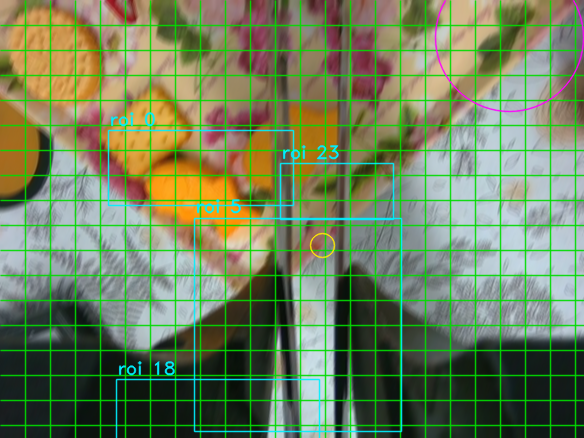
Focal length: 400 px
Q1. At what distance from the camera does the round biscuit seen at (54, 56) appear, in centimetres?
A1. Maybe 21.0 cm.

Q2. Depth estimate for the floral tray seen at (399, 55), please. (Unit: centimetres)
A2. That's 19.4 cm.

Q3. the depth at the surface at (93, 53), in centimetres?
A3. It's about 20.9 cm away.

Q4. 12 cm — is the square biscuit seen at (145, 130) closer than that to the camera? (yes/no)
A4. no

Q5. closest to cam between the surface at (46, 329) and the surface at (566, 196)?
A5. Closer: the surface at (566, 196)

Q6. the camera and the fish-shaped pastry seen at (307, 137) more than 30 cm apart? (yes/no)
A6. no

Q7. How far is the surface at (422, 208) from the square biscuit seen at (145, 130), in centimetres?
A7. My estimate is 15.9 cm.

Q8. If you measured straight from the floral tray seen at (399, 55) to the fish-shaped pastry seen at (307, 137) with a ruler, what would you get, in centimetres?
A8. ~6.1 cm

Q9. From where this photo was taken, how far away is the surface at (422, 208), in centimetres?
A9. Estimated at 22.1 cm.

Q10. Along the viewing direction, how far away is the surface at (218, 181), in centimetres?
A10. Maybe 21.4 cm.

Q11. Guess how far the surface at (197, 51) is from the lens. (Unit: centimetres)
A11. Looks like 20.7 cm.

